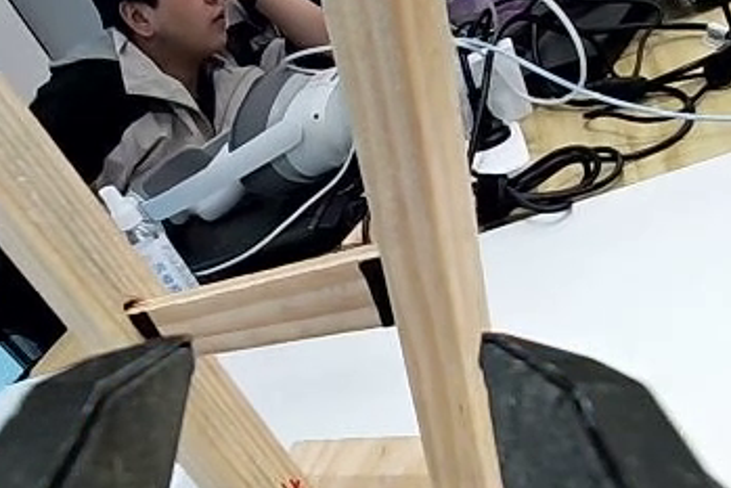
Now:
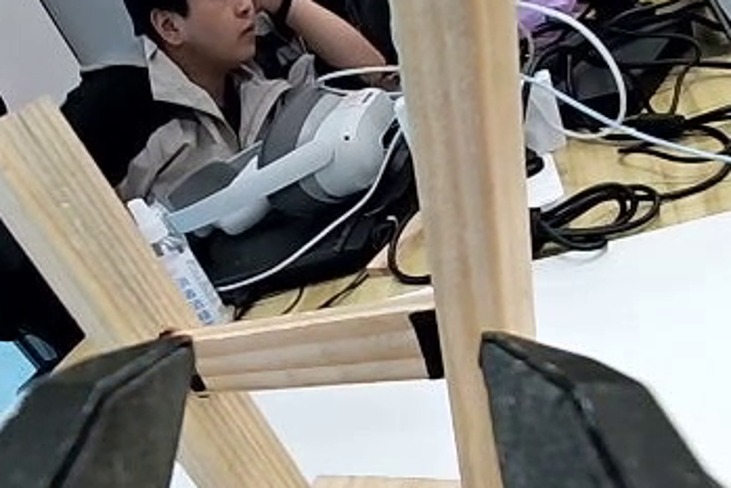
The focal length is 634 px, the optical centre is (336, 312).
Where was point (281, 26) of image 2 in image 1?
[253, 12]
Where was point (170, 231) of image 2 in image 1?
[145, 218]
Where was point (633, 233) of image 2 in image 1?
[597, 194]
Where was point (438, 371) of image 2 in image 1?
[389, 319]
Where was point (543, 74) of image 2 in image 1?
[506, 42]
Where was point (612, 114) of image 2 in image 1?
[575, 78]
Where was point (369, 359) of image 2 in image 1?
[325, 311]
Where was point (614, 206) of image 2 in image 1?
[579, 169]
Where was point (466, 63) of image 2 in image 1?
[384, 2]
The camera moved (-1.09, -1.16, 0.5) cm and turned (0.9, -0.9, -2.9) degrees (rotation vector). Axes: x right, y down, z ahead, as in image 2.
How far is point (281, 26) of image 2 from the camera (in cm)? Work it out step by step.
In image 1: (253, 12)
Lens distortion: small
Corrected for the turn = (253, 12) rotated by (-0.9, 0.9, 2.9) degrees = (279, 21)
Disparity in y = 21 - 26 = -5 px, too small to triangulate
Estimated depth ≈ 118.5 cm
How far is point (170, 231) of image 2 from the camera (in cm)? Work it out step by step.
In image 1: (145, 218)
Lens distortion: small
Corrected for the turn = (145, 218) rotated by (-0.9, 0.9, 2.9) degrees = (161, 219)
Disparity in y = 219 - 231 = -12 px
Pixels from centre = 219 - 312 = -93 px
Depth = (focal length × move down - pixels from centre × move ahead) / disparity = (634 × (-1.16) - (-93) × 0.5) / (-12) = (-735.44 - (-46.5)) / (-12) = -688.94 / (-12) = 57.4 cm
